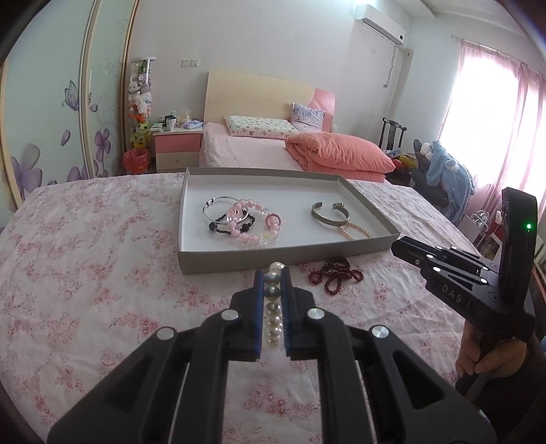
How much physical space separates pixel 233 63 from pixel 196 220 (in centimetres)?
214.4

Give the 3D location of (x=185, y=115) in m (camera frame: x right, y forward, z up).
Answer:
(-0.858, 1.760, 1.064)

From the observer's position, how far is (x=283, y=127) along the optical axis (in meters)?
1.84

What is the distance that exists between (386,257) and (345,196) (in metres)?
0.17

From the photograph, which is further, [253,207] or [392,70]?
[392,70]

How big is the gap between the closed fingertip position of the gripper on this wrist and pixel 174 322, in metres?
0.12

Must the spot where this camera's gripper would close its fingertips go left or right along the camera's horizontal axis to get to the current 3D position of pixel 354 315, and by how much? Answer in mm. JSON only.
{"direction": "right", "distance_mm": 94}

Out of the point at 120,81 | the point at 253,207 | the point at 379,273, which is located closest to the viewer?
the point at 379,273

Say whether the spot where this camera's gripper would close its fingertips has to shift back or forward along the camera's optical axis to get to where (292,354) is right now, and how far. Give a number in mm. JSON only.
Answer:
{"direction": "back", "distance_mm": 68}

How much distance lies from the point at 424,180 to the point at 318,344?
2.27m

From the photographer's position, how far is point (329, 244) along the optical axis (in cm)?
24.9

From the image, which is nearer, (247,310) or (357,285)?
(247,310)

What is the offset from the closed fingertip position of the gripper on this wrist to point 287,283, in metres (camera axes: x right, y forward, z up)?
(0.008, -0.031, 0.005)

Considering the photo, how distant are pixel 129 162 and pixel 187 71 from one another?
105.5 cm

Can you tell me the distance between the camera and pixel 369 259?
0.29m

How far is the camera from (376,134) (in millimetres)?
2788

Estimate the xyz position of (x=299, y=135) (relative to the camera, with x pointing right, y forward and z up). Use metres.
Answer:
(0.204, 1.471, 0.659)

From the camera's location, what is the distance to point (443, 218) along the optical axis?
509 mm

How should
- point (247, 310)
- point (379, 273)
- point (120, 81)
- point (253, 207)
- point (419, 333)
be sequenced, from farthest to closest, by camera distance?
1. point (120, 81)
2. point (253, 207)
3. point (379, 273)
4. point (419, 333)
5. point (247, 310)

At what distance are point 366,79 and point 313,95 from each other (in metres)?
0.95

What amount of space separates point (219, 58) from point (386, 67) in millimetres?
2316

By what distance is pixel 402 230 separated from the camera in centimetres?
38.3

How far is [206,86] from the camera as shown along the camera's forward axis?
1.68 metres

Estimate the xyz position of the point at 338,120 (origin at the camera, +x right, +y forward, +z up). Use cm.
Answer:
(87.2, 245.3, 136.0)

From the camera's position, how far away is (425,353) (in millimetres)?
165

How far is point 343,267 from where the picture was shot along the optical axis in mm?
263

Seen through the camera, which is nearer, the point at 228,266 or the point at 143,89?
the point at 228,266
